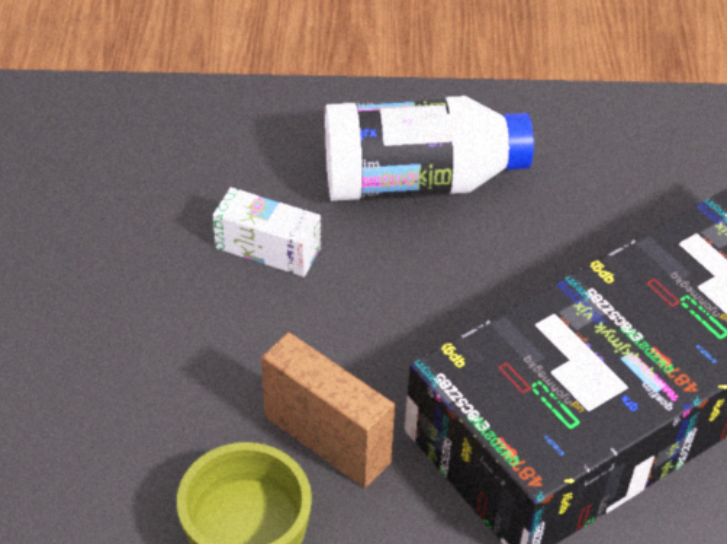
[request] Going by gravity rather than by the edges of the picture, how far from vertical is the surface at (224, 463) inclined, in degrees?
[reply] 7
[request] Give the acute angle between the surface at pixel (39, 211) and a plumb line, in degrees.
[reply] 90
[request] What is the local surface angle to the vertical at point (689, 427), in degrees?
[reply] 0
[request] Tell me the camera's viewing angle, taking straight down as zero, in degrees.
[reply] 41
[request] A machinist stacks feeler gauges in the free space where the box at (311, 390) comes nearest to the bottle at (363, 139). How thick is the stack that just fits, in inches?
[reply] 4.6
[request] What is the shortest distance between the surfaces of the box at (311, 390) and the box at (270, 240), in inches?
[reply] 3.0
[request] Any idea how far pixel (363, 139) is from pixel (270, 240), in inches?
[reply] 2.8
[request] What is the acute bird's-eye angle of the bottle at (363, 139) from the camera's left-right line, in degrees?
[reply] 5
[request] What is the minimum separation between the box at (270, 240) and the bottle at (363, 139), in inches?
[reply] 0.9
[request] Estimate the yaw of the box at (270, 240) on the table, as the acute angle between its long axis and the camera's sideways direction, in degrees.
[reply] 22
